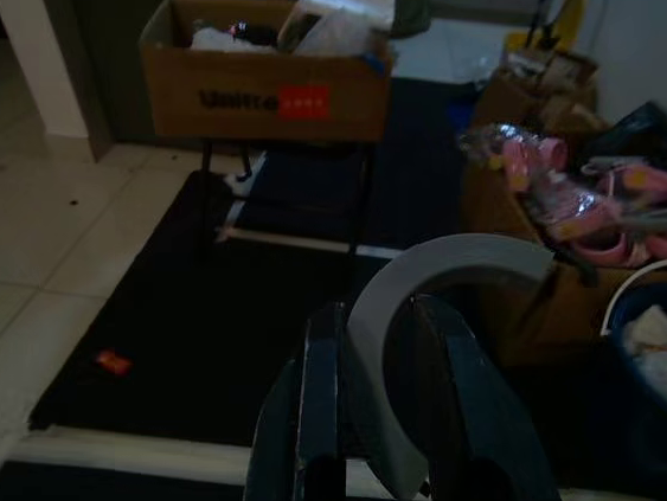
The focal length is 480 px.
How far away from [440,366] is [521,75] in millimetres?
1609

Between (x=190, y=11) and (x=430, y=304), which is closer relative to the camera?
(x=430, y=304)

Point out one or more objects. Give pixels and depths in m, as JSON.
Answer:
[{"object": "curved grey strip", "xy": [372, 333], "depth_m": 0.096}]

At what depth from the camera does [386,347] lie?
95mm

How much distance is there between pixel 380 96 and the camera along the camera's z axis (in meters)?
0.900

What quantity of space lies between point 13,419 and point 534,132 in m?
1.280

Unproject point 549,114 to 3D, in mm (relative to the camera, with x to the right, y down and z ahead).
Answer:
(612, -387, 1353)

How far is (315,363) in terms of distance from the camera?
0.080 metres

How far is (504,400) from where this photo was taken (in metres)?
0.072

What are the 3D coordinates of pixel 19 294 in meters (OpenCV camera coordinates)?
(-0.761, 0.106, 1.184)

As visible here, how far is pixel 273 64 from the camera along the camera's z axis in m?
0.850

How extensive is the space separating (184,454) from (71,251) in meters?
0.705

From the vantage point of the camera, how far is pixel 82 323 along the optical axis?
1.121m

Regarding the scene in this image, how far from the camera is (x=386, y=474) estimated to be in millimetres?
89

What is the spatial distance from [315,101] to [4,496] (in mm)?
862

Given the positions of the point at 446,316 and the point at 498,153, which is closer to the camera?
the point at 446,316

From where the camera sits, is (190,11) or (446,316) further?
(190,11)

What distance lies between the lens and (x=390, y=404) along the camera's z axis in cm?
9.2
